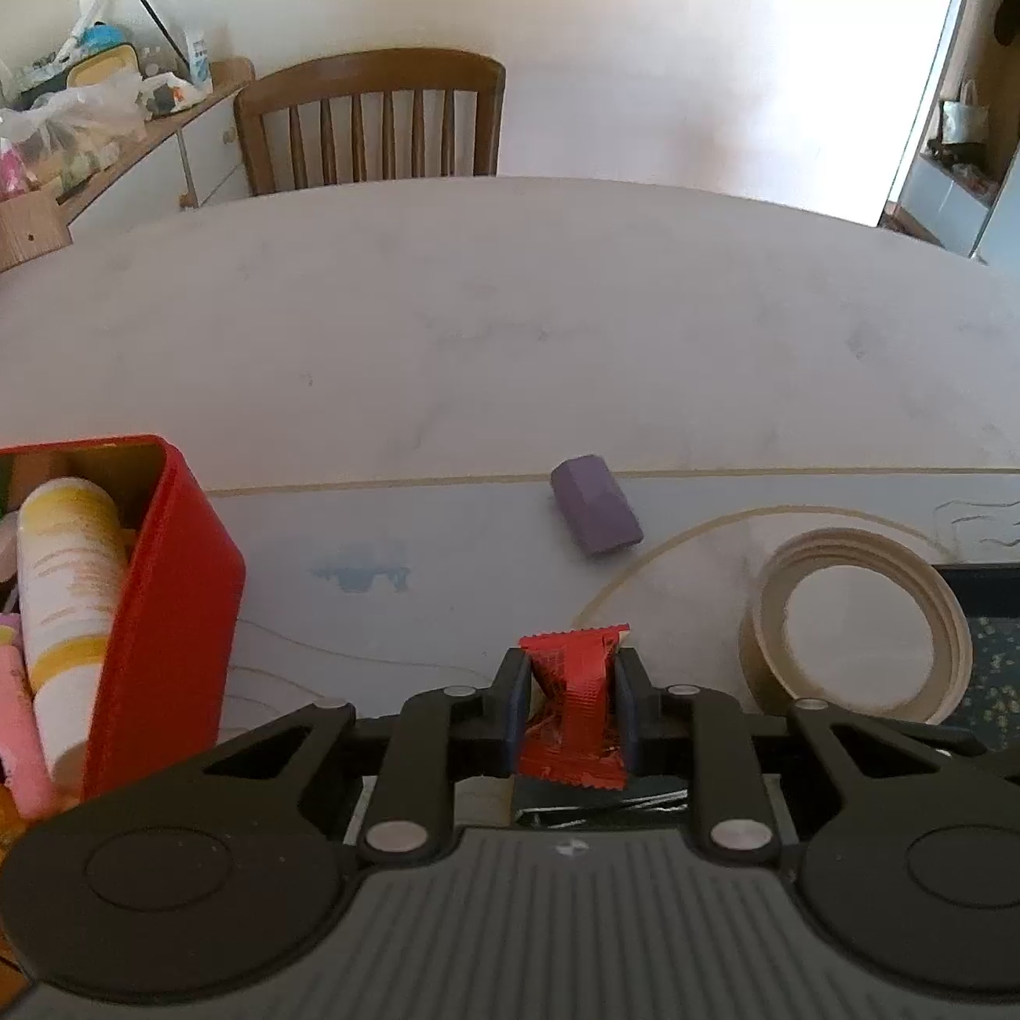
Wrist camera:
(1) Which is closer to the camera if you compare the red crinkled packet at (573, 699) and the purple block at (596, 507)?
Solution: red crinkled packet
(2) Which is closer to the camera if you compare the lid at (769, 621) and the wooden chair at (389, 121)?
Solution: lid
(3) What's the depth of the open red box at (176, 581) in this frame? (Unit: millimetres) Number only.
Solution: 143
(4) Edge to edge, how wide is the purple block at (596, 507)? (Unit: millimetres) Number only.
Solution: 24
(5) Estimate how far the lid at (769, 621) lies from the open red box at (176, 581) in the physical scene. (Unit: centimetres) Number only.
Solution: 17.1
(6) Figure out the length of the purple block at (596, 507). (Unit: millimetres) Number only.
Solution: 39
